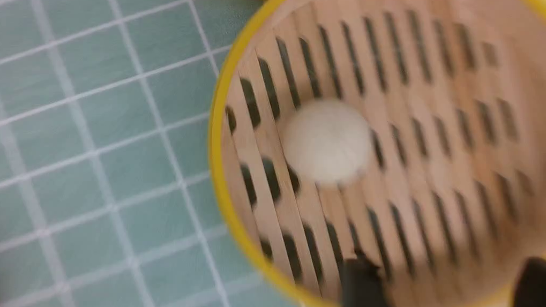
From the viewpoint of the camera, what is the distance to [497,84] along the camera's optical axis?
11.49 inches

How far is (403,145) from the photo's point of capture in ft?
0.952

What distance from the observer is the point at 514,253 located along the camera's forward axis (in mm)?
277

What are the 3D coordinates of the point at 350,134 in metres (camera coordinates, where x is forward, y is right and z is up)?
(0.258, 0.041, 0.010)

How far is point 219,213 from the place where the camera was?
0.308m

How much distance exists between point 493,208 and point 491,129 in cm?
4.7

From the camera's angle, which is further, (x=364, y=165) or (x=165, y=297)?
(x=165, y=297)

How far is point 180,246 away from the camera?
12.00 inches

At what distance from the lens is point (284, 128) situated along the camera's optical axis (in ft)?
0.901

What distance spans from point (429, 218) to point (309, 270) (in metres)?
0.077

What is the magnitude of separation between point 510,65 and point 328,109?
0.117m

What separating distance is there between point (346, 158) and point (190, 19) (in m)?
0.137

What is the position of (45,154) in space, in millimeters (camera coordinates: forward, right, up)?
(301, -143, -1)

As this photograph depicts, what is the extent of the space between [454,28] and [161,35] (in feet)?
0.581

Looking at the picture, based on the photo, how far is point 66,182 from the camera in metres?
0.301

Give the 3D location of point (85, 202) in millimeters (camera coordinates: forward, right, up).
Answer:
(301, -118, -31)

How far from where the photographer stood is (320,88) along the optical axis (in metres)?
0.285

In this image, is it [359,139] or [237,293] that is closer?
[359,139]

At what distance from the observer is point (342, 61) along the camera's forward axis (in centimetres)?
28.6

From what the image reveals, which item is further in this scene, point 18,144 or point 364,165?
point 18,144

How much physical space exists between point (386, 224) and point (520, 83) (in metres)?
0.115
